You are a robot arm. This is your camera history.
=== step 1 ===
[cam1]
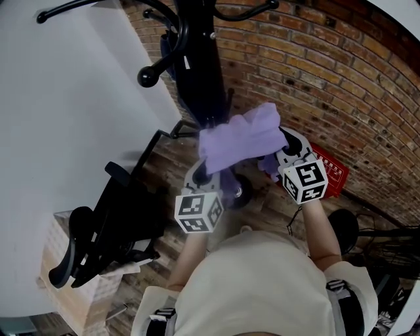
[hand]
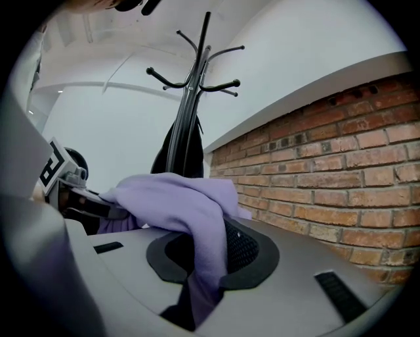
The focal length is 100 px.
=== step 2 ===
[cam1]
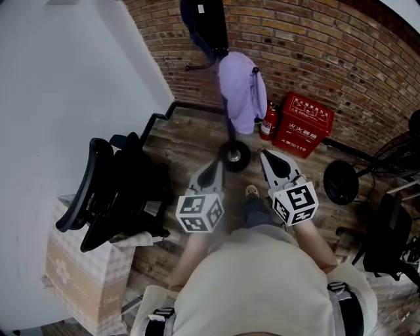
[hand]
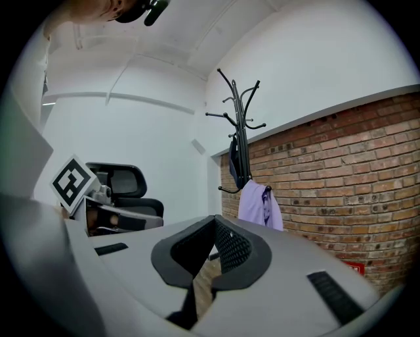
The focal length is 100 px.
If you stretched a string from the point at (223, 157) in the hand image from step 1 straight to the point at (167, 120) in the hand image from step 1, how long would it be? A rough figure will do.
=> 84 centimeters
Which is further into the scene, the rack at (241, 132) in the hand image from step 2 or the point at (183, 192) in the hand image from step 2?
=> the point at (183, 192) in the hand image from step 2
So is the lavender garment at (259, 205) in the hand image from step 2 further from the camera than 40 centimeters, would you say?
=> nope
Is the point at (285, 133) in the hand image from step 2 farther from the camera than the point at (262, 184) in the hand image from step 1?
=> yep
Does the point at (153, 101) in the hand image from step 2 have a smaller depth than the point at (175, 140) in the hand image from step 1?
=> nope
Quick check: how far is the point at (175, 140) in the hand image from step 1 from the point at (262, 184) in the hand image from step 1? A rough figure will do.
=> 45 centimeters
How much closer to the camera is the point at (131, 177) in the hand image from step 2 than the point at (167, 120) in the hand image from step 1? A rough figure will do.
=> 69 centimeters
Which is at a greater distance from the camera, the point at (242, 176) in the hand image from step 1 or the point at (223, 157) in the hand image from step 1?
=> the point at (223, 157) in the hand image from step 1
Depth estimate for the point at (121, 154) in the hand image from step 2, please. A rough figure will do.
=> 87 centimeters
